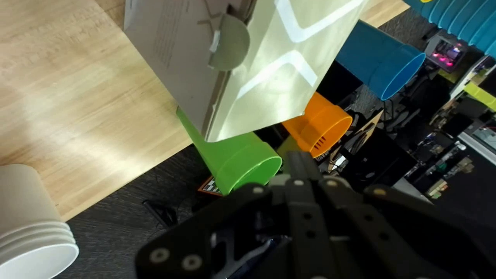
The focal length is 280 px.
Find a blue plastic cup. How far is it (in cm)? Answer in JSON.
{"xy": [383, 61], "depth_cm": 42.3}
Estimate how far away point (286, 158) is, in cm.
15.9
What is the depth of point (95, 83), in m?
0.30
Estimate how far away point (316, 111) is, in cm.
41.9
